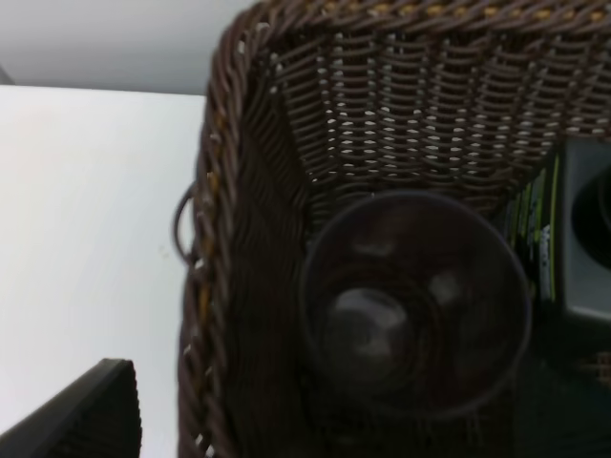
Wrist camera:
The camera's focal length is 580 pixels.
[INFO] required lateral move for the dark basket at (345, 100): Right
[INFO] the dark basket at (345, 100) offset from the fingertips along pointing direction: 15.2cm
